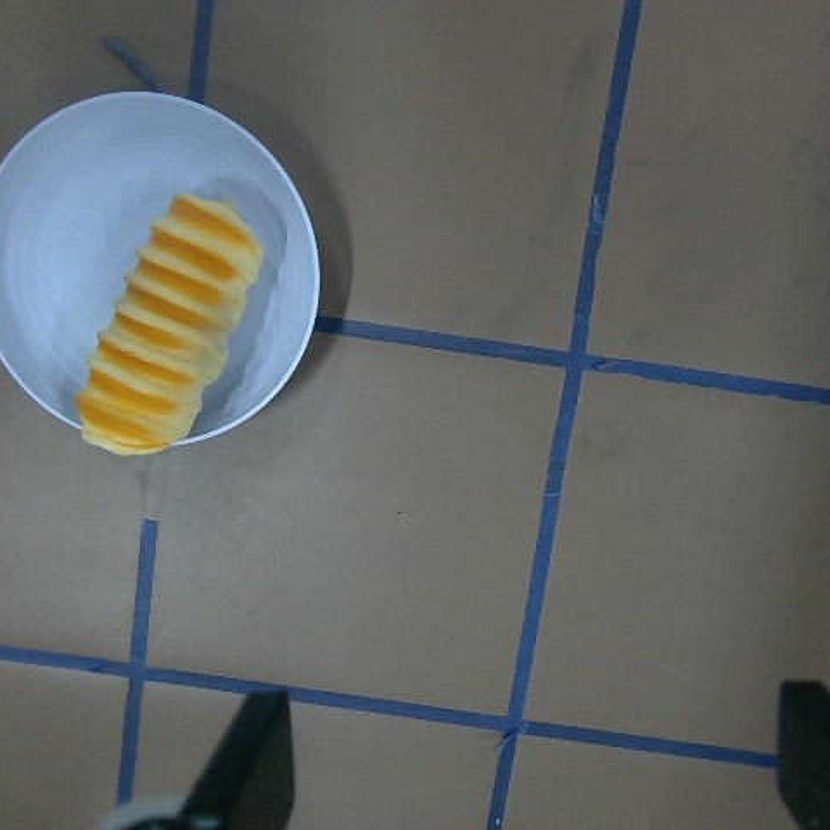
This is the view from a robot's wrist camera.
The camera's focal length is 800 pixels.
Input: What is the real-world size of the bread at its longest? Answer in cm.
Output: About 15.2 centimetres
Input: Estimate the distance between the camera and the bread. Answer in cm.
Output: About 43.7 centimetres
